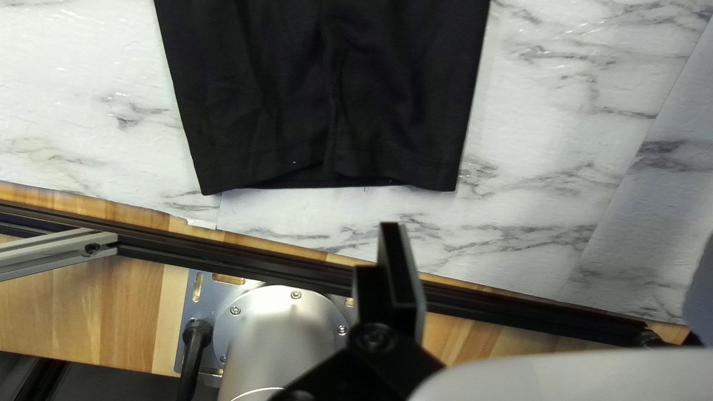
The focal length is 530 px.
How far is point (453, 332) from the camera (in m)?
0.503
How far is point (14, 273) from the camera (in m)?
0.371
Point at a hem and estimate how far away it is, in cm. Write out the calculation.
Pixel: (323, 173)
Opposite edges: (201, 168), (458, 164)
Size in pixels = √((458 − 201)² + (168 − 164)²) = 257 px
Physical size ≈ 19.4 cm
Depth = focal length × physical size / size in pixels = 530 × 19.4 / 257 = 40.0 cm
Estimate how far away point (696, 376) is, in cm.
7.5
